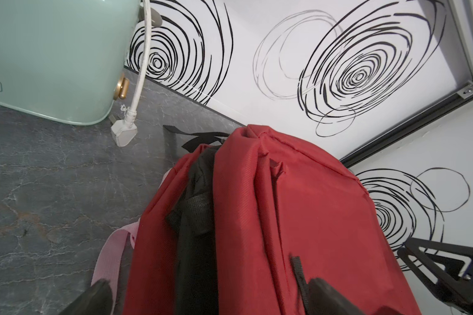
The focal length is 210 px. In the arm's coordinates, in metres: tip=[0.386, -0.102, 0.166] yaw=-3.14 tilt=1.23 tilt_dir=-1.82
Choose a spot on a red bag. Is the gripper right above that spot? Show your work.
Red bag: at (293, 206)
Where the gripper would land: (136, 310)
Gap right in the picture: about 0.119 m
Gap up in the picture: about 0.088 m
Picture right, in the arm's axes = (cos(yaw), sin(yaw)) = (cos(-3.14), sin(-3.14)) = (-1.000, -0.002)
Picture up, in the arm's axes = (-sin(yaw), cos(yaw)) = (0.002, -1.000)
Move = gap right * picture right + gap up * picture up = 0.119 * (-1.000, -0.002) + 0.088 * (0.002, -1.000) = (-0.119, -0.088) m
Goal = tip + move = (0.386, -0.102) + (-0.119, -0.088) = (0.267, -0.190) m
Distance to move = sqrt((-0.119)^2 + (-0.088)^2) = 0.148 m
Lined up (within 0.02 m)? 0.148 >= 0.02, so no
